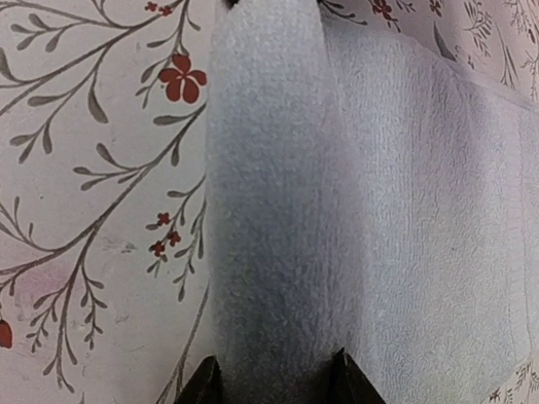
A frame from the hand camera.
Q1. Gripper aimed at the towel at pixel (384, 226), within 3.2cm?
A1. No

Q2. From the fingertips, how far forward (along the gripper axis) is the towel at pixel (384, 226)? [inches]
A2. About 1.9in

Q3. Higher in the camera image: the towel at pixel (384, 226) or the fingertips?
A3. The towel at pixel (384, 226)

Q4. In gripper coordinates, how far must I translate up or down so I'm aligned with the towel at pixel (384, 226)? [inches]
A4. Up: 0.8in

